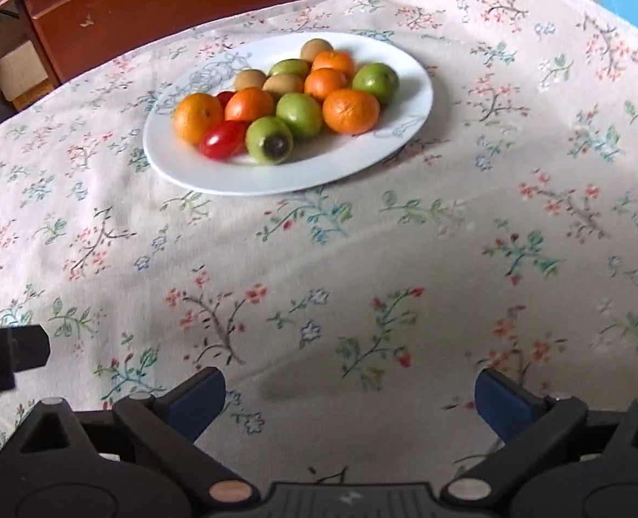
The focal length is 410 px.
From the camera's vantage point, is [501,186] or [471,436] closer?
[471,436]

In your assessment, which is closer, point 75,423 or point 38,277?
point 75,423

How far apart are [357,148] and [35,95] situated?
1.818ft

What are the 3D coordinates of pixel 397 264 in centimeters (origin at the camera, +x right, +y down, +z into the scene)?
(3.8, 0.2, 19.4)

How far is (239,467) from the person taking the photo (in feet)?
0.480

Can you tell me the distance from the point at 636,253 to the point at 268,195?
0.701ft

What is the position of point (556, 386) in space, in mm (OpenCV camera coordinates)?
(101, 54, 146)

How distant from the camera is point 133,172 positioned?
265 millimetres

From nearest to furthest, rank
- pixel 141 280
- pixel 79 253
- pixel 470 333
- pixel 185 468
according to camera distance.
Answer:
1. pixel 185 468
2. pixel 470 333
3. pixel 141 280
4. pixel 79 253

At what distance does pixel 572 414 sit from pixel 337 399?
103mm

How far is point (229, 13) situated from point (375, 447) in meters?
0.428

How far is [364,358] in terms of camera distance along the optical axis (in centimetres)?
16.8

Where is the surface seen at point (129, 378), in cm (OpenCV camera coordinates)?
(-9.3, 5.7, 17.6)

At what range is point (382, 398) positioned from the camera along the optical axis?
0.514ft

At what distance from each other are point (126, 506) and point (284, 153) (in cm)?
20.1

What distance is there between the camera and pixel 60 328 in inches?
7.82

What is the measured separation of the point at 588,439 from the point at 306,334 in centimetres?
12.8

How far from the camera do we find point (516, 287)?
17.7cm

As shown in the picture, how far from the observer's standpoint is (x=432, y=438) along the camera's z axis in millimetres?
143

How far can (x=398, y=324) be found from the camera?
17.6cm

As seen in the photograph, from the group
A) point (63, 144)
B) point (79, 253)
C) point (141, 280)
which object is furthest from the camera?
point (63, 144)

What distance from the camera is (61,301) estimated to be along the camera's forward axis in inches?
8.24

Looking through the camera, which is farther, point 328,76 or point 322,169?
point 328,76
